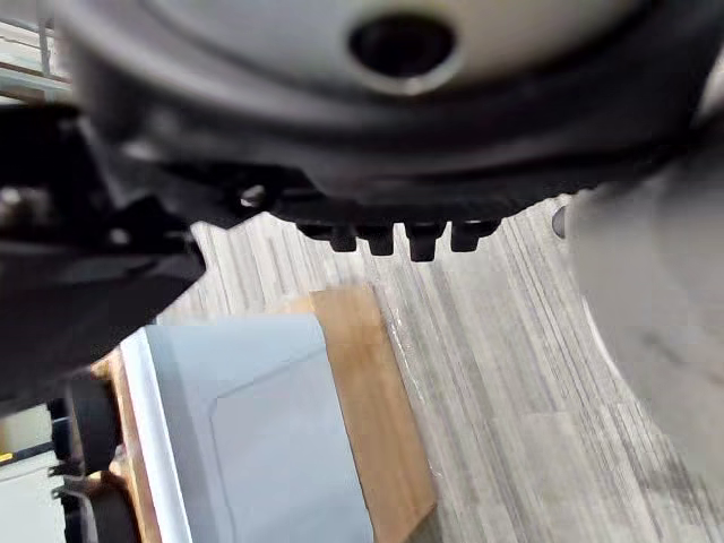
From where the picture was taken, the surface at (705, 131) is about 0.062 meters away.
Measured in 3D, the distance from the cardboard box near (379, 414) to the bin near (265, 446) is 0.317 meters.
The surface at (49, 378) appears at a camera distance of 0.067 meters.
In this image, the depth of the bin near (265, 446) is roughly 0.576 meters.
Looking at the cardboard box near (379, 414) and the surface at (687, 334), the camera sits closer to the surface at (687, 334).
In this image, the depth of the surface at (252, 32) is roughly 0.043 meters.
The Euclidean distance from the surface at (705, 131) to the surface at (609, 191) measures 0.028 meters.
